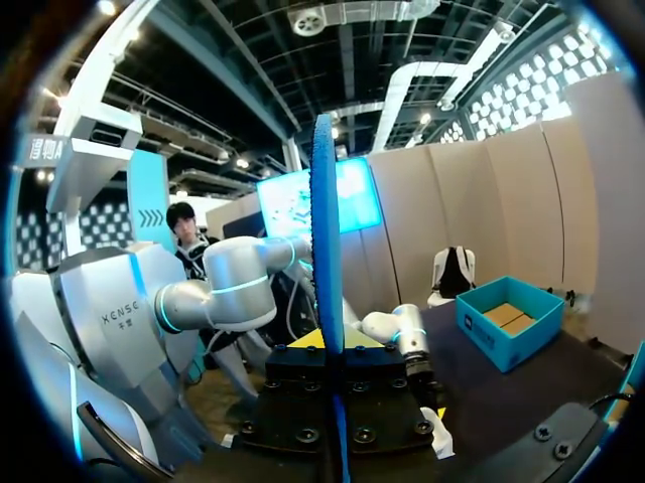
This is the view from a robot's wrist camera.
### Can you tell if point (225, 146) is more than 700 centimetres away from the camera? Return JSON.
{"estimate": false}

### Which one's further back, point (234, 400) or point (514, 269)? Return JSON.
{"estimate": "point (514, 269)"}

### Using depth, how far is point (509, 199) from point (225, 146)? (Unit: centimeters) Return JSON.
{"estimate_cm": 566}

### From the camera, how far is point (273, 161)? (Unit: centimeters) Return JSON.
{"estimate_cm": 570}

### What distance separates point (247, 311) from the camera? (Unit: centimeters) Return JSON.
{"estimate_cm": 37}

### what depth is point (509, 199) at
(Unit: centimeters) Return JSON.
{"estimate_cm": 174}

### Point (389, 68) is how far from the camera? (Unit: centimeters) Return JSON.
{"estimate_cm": 301}

